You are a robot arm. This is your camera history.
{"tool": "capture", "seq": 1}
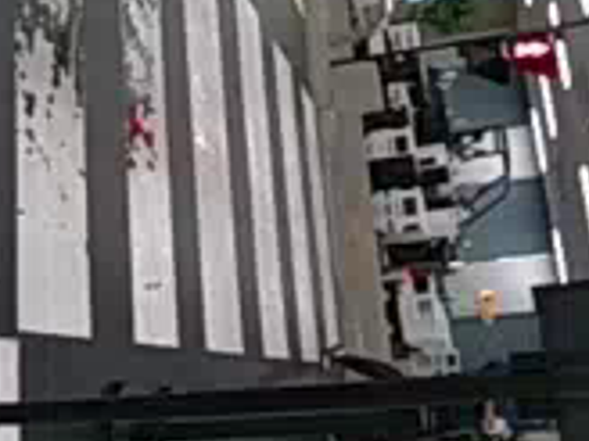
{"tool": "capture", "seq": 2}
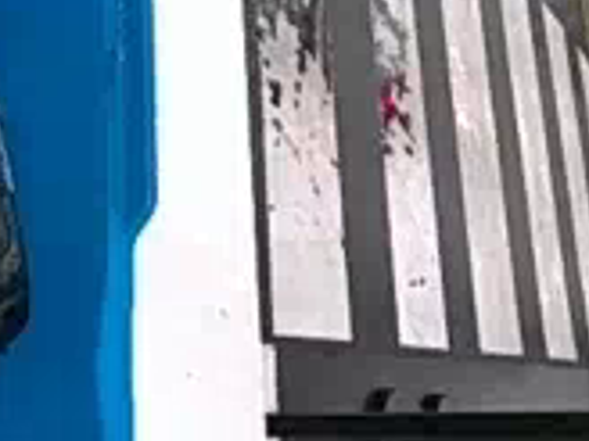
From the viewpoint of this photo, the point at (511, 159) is 3.85 m away.
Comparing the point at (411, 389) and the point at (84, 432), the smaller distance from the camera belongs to the point at (84, 432).
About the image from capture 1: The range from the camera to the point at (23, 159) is 2.02 m.
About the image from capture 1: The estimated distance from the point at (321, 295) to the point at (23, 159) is 3.86 m.
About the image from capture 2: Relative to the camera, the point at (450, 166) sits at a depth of 3.14 m.
